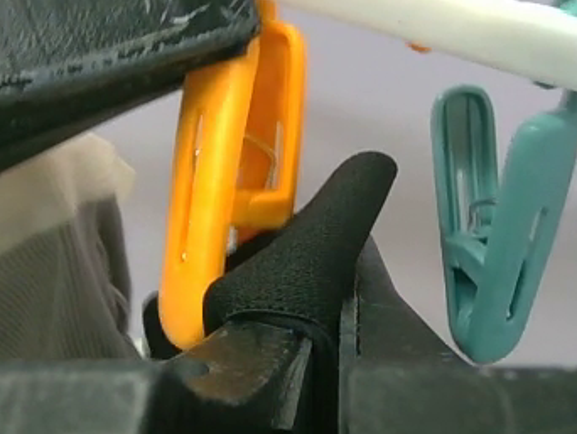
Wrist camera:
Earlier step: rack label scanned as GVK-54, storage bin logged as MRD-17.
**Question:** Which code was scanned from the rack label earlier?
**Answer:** GVK-54

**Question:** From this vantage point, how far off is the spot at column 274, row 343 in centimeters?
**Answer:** around 8.7 cm

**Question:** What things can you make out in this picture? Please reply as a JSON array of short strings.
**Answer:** ["orange clothespin", "teal clothespin", "white bar", "black gripper parts", "grey ribbed fabric with a cream band"]

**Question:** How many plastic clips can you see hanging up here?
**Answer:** There are two plastic clips in view.

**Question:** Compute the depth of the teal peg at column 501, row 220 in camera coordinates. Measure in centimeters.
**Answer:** around 12.6 cm

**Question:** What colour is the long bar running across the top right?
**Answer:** The bar is white.

